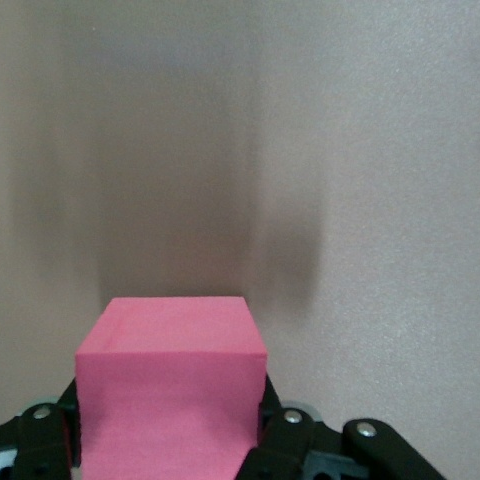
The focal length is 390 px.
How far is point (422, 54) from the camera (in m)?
0.146
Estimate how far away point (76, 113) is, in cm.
18.0
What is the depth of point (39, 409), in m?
0.115
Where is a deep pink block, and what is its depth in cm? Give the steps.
Location: (171, 369)
Opposite edges: (78, 388), (263, 388)
Size in pixels = 263 - 78 = 185 px
Actual size: about 5.6 cm
Distance = focal length * actual size / size in pixels = 390 * 5.6 / 185 = 11.8 cm
